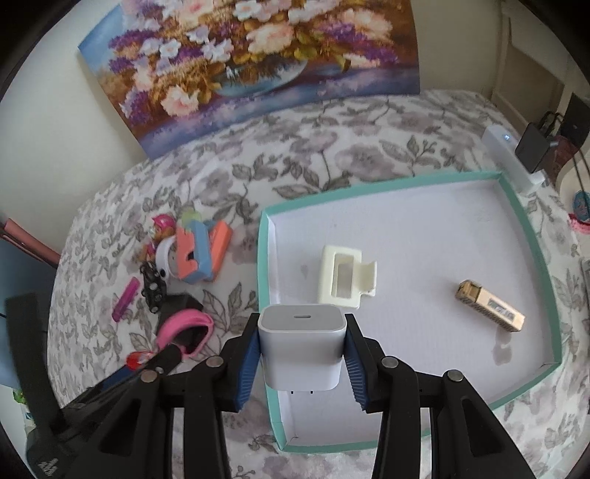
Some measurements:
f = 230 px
Which is further into the scene, the surface at [186, 85] or the surface at [309, 362]?
(A) the surface at [186, 85]
(B) the surface at [309, 362]
A
how far away is the surface at [328, 171] from the camera in this shot
(A) 12.2 centimeters
(B) 26.6 centimeters
B
Which of the surface at [308, 193] or the surface at [381, 443] is the shorter distance from the camera?
(A) the surface at [381, 443]
(B) the surface at [308, 193]
A
I'm wondering how far the surface at [328, 171] is from the surface at [186, 85].
(A) 69.3 centimeters
(B) 32.0 centimeters
B
Which of the surface at [207, 175] and the surface at [187, 251] is at the greater distance from the camera?
(A) the surface at [187, 251]
(B) the surface at [207, 175]
B
